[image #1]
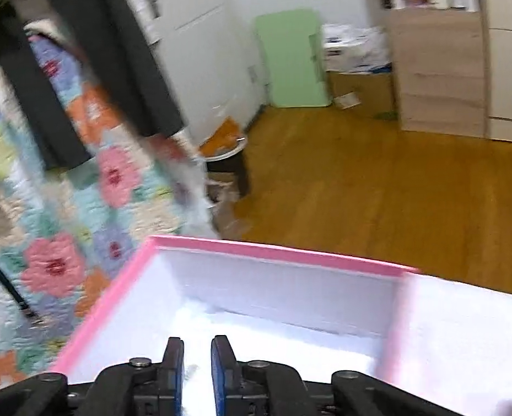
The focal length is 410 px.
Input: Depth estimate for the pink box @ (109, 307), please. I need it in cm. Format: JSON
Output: {"value_cm": 28.0}
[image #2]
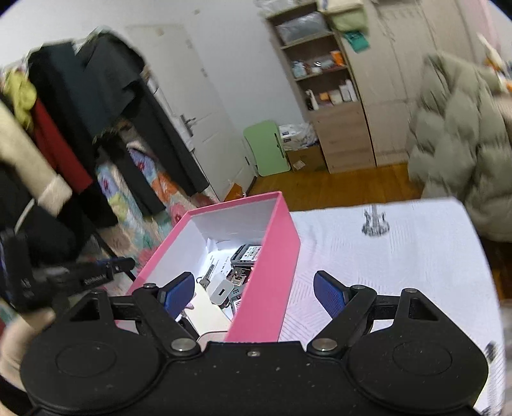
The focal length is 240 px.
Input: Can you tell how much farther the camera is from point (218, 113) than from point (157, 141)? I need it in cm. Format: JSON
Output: {"value_cm": 115.8}
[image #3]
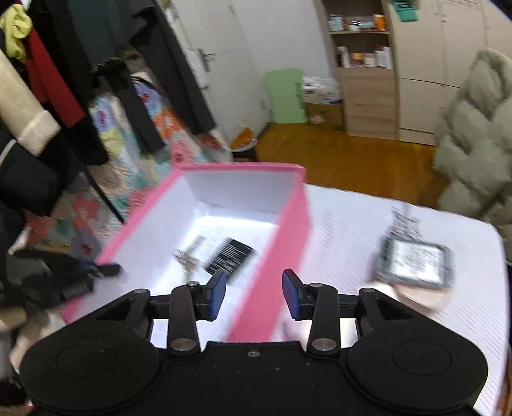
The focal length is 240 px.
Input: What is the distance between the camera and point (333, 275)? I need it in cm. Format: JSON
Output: {"value_cm": 27.8}
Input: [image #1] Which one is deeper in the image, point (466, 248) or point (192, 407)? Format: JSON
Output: {"value": "point (466, 248)"}
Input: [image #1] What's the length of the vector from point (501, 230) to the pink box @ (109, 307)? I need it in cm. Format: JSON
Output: {"value_cm": 142.3}
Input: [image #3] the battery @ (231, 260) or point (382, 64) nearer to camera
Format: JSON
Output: {"value": "battery @ (231, 260)"}
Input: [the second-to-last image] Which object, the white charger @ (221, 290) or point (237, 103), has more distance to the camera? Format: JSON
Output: {"value": "point (237, 103)"}
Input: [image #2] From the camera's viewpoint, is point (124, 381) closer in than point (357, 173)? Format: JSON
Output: {"value": true}
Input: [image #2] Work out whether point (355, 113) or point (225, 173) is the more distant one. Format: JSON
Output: {"value": "point (225, 173)"}
